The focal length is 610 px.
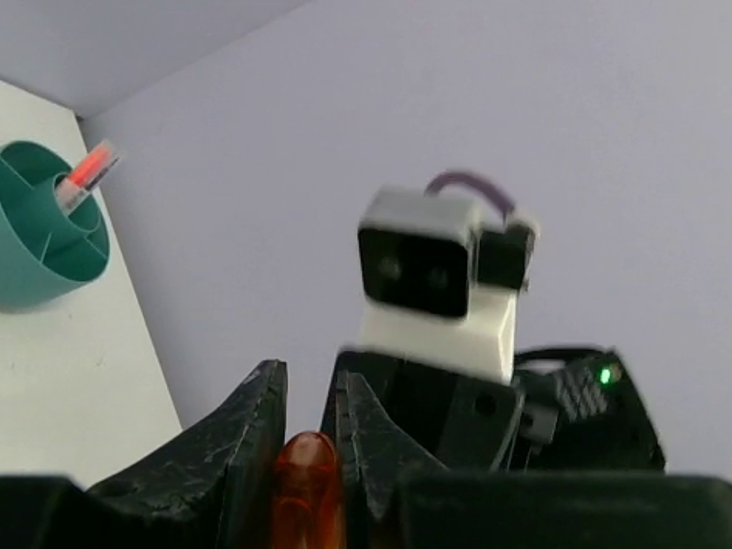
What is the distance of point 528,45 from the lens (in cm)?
77.9

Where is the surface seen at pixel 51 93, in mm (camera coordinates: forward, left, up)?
(796, 417, 240)

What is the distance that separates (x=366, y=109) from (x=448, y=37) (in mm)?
135

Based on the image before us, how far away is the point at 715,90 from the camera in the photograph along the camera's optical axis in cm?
73.2

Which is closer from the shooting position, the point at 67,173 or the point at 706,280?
the point at 67,173

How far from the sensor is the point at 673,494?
0.035 m

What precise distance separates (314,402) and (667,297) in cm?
46.0

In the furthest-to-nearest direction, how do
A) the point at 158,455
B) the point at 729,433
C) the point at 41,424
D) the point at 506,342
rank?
the point at 729,433 > the point at 41,424 > the point at 506,342 > the point at 158,455

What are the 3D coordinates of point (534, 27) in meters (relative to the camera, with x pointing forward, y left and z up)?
(0.778, -0.207, 0.304)

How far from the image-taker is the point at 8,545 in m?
0.030

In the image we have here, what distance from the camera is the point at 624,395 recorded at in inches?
10.48

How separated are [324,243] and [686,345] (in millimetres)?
462

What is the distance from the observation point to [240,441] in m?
0.093

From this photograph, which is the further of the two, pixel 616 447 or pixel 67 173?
pixel 67 173

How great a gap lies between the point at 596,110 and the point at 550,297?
232 mm

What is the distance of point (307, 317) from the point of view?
829mm

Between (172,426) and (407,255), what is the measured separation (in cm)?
67.0

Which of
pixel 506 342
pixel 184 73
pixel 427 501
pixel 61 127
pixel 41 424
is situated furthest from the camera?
pixel 184 73

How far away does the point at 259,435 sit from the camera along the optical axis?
0.319ft

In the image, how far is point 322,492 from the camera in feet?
0.364

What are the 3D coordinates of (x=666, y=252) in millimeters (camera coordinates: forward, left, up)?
(736, -353, 25)

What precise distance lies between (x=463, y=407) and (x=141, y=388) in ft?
2.130

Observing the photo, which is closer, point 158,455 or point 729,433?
point 158,455
